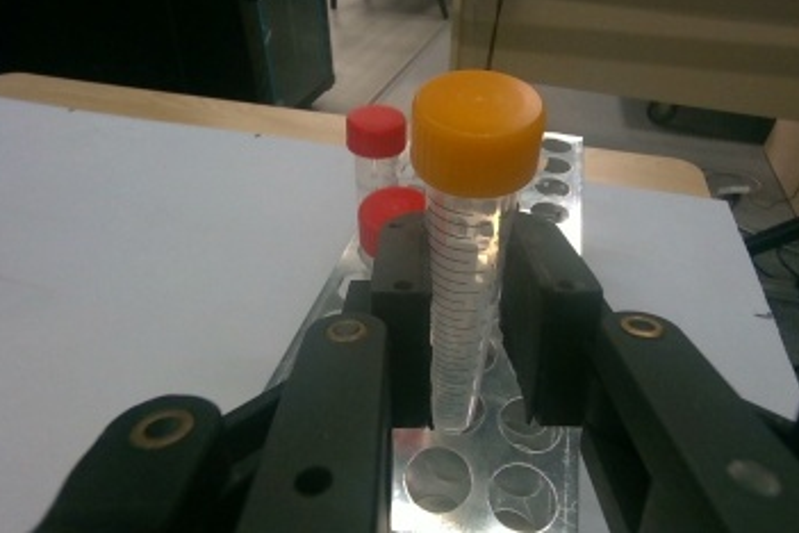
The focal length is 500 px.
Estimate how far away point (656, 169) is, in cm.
46.2
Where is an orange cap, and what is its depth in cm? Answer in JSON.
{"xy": [479, 108], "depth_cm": 6.9}
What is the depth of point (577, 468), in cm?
14.4
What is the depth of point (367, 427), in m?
0.056
